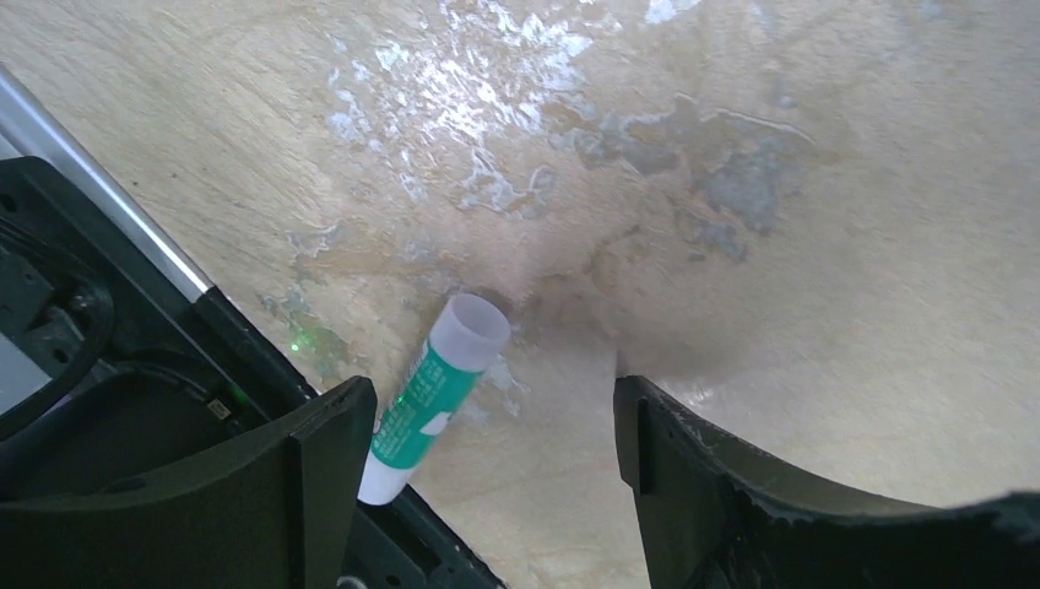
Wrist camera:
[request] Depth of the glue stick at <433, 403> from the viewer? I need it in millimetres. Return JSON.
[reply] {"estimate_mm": 150}
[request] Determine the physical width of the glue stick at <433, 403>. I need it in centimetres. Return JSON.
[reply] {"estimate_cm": 1.7}
